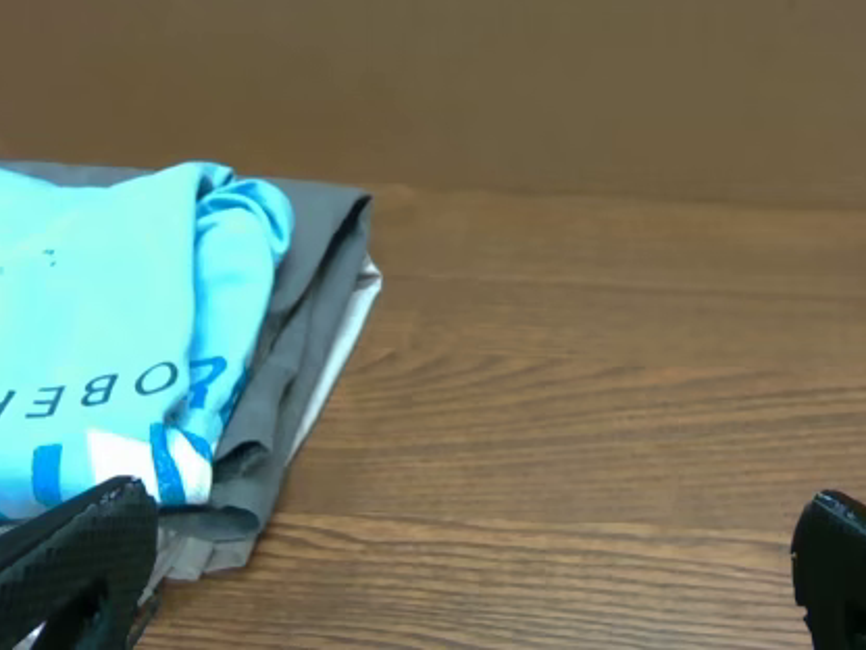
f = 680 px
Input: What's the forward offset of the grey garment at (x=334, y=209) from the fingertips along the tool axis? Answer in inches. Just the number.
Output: 11.8
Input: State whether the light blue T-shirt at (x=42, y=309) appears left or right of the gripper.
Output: left
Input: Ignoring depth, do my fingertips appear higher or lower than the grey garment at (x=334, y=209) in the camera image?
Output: lower
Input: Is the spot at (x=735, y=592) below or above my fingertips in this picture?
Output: below
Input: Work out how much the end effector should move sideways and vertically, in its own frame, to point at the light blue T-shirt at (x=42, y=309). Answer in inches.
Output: 6.5 to the left / 2.0 down
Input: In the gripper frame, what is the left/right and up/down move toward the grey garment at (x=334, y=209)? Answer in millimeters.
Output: 86 to the left / 65 down
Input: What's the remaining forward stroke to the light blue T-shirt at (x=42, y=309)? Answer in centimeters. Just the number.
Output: 15.2
